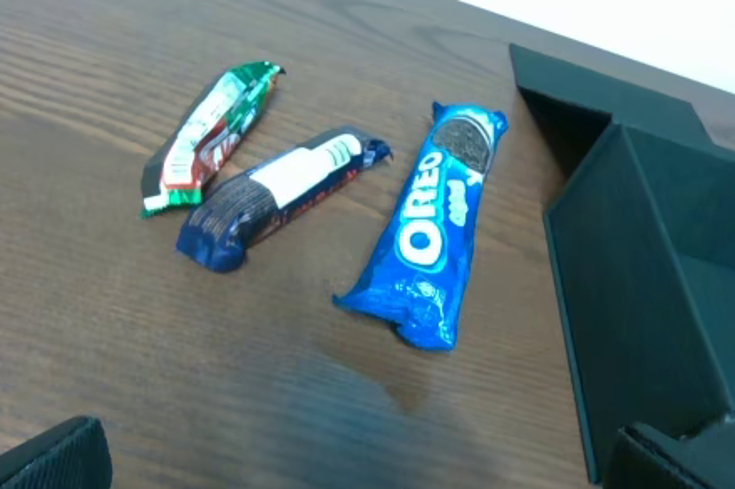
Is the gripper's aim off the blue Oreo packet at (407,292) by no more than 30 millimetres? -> No
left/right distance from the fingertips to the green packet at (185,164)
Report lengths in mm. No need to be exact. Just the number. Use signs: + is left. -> 83
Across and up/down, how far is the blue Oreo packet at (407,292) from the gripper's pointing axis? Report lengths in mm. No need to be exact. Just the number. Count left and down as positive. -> [-25, 51]
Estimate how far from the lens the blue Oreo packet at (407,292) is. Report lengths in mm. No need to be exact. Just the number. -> 248
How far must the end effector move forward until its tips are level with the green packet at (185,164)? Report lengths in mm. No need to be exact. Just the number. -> 188
